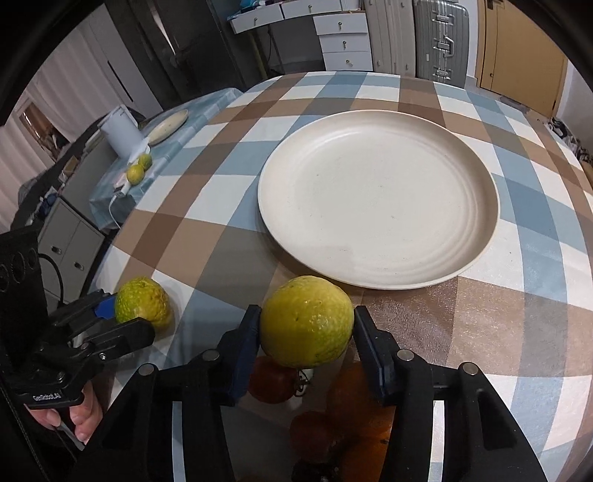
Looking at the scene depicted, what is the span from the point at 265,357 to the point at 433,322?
10.6 cm

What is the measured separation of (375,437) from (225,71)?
2218 mm

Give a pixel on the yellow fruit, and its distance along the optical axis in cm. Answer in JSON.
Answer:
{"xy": [307, 326], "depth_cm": 9.5}

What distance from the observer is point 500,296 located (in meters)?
0.119

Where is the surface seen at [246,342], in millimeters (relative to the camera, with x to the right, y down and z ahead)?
(-25, 36, 89)

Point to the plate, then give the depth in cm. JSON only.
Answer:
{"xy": [377, 207], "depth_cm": 17.1}

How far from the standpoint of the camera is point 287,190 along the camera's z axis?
191mm

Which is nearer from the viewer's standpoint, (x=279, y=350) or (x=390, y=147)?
(x=279, y=350)

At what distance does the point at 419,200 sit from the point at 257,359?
0.541 ft

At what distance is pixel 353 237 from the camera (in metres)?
0.163

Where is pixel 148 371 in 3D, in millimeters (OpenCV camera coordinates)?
(-59, 43, 61)

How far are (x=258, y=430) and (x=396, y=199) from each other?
19.8cm

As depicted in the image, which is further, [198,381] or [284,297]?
[284,297]

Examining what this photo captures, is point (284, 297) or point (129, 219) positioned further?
point (129, 219)

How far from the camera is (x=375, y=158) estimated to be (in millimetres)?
194

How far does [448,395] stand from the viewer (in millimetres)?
62

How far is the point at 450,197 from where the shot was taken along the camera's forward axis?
160 mm

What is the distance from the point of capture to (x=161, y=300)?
0.132 m

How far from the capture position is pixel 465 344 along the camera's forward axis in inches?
4.43
